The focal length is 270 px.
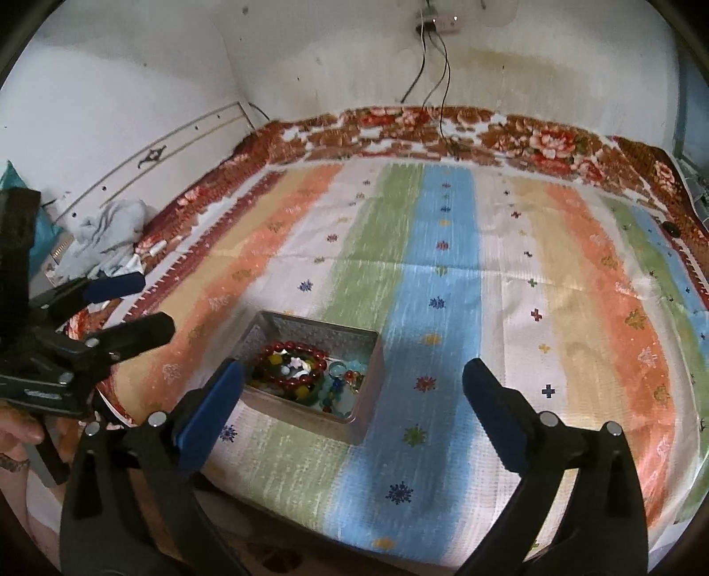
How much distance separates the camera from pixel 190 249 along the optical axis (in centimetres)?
54.5

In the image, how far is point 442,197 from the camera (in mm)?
530

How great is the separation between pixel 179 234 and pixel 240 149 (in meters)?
0.62

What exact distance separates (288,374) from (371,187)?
1.529ft

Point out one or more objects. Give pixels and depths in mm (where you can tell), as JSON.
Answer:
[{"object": "red bead bracelet", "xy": [306, 349]}, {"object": "open metal tin", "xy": [372, 385], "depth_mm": 233}]

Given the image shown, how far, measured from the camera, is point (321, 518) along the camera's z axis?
0.18 meters

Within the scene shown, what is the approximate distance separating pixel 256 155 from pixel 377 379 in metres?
0.98

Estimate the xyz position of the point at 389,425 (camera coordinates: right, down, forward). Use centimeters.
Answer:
(3.4, 13.5, 24.0)

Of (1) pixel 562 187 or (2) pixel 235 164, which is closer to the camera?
(1) pixel 562 187

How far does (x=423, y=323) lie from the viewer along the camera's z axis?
0.33 metres

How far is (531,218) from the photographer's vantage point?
43.6 cm

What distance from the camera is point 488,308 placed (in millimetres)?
322

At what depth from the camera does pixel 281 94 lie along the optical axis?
103.5cm

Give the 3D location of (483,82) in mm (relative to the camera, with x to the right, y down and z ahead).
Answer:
(495, -783, 735)

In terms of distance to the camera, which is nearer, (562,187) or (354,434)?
(354,434)

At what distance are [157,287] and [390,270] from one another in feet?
1.52

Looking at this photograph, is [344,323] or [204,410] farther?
[344,323]

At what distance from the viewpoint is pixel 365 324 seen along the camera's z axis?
34.0cm
